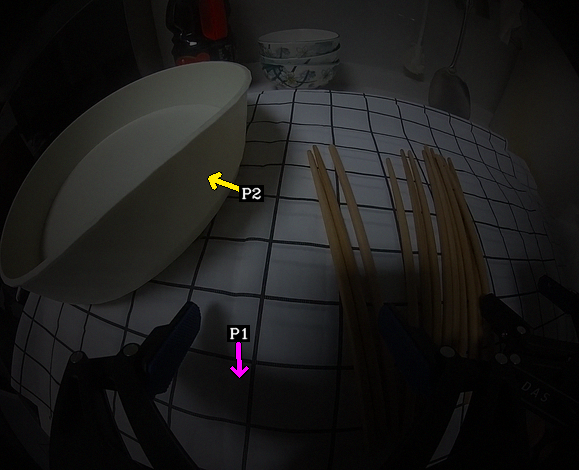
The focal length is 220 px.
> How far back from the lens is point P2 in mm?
Approximately 114mm
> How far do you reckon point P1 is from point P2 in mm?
Approximately 111mm
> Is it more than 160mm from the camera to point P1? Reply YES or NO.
NO
